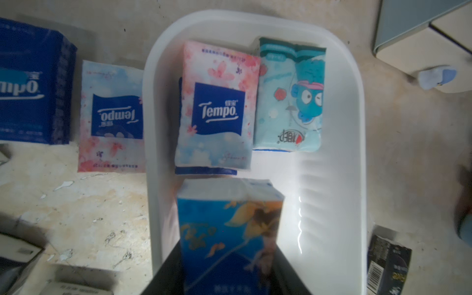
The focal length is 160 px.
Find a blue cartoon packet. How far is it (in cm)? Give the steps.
Pixel: (289, 111)
Edge pixels: (286, 150), (293, 44)
Span in pixels = √((293 − 286)² + (150 − 44)²) = 106 px
True span ≈ 7.4 cm
Distance = focal length × true span ÷ span in pixels = 160 × 7.4 ÷ 106 = 11.2 cm
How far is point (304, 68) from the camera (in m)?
0.123
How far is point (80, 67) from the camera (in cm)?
13.9
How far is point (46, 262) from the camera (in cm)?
13.4
